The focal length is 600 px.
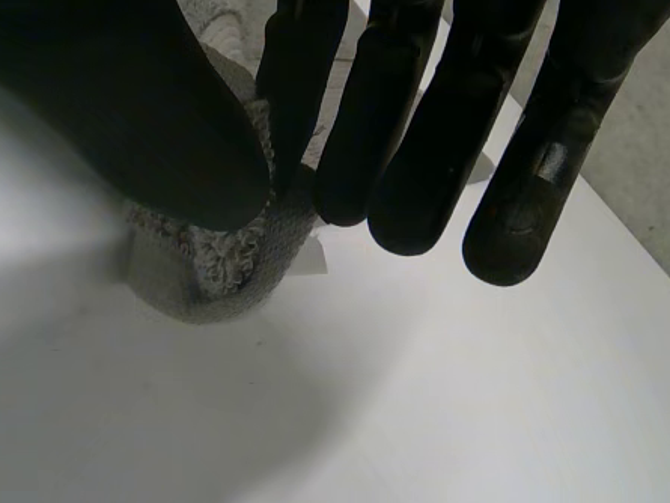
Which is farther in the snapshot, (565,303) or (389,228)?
(565,303)

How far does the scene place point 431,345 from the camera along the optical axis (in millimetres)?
249

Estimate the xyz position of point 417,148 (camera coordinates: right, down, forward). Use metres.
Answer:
(0.017, -0.022, 0.126)

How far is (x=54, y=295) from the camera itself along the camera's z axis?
152 millimetres

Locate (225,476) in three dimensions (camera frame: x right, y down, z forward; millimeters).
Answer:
(-29, 59, 152)

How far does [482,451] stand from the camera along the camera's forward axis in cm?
22.8

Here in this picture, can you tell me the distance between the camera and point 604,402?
32.2 centimetres

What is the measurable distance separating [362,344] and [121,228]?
9.5cm

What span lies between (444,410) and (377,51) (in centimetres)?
14.4

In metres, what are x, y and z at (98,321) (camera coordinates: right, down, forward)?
(-0.063, 0.019, 0.156)

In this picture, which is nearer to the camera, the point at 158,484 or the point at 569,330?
the point at 158,484

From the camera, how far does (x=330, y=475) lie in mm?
174

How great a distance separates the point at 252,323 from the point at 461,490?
0.10 m

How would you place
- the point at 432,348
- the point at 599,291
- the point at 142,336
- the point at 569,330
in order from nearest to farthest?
the point at 142,336, the point at 432,348, the point at 569,330, the point at 599,291

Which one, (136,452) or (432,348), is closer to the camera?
(136,452)

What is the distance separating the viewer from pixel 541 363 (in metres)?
0.30

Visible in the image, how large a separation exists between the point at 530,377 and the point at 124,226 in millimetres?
202

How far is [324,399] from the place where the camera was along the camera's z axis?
191 millimetres

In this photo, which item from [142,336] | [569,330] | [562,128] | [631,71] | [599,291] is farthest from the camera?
[631,71]

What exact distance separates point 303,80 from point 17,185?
0.09 meters

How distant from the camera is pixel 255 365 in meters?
0.18

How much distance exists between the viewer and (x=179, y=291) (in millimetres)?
176

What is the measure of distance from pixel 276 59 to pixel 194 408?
92 mm
